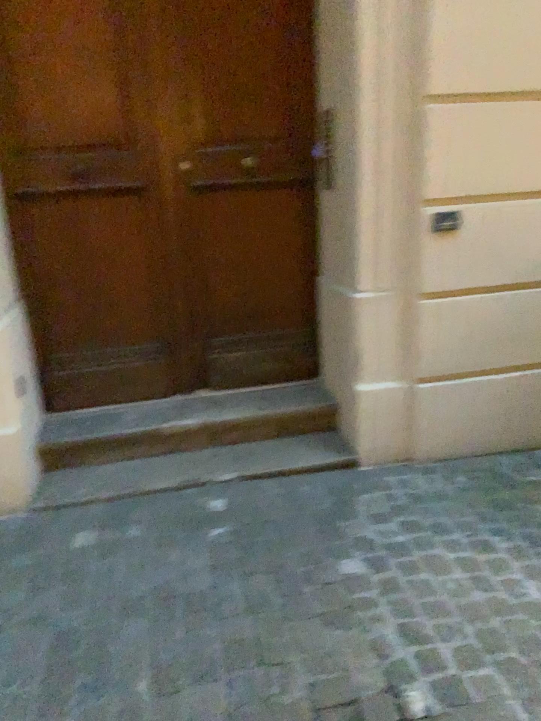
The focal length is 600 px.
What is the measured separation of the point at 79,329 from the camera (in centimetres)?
281

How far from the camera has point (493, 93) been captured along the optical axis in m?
2.31

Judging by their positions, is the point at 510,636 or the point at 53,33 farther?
the point at 53,33

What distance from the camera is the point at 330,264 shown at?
2.76 metres

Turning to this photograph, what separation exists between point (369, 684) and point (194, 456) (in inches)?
53.3

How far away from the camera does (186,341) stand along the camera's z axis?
9.71ft

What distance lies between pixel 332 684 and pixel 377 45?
2128mm

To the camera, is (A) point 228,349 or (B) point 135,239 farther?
(A) point 228,349

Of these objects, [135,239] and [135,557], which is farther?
[135,239]

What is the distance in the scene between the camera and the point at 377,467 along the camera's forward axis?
2.69m

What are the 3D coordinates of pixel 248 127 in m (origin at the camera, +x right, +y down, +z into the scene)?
(-0.10, -1.03, 2.74)

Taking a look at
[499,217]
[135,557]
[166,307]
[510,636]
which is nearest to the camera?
[510,636]

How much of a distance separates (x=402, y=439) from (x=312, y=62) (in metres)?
1.73

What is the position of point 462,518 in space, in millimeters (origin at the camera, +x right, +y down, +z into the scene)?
(737, 634, 2297)

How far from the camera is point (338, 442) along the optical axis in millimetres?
2824

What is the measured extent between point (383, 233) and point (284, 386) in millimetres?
975

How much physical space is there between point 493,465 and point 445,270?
905 mm

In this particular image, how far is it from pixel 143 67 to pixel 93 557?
2.00 metres

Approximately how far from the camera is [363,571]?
79.2 inches

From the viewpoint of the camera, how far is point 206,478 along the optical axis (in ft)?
8.51

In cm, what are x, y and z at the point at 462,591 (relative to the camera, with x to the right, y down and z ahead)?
(61, 76, 191)

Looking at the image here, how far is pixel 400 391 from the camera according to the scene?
8.67 ft

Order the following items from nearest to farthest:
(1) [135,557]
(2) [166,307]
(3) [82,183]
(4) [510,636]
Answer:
1. (4) [510,636]
2. (1) [135,557]
3. (3) [82,183]
4. (2) [166,307]
